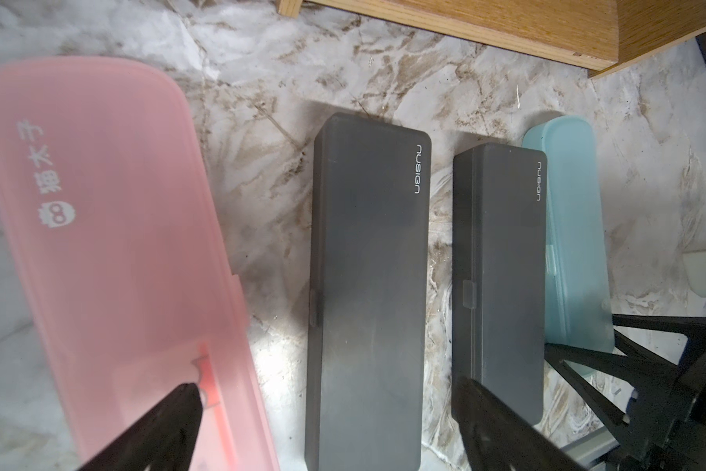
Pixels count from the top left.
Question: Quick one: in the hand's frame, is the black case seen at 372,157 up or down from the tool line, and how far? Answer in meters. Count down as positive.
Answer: -0.062

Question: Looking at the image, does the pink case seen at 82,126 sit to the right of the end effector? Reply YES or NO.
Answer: NO.

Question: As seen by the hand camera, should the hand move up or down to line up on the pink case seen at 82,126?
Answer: up

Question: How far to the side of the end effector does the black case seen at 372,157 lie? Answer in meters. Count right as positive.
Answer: 0.025

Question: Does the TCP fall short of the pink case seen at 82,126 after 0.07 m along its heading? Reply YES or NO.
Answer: NO.

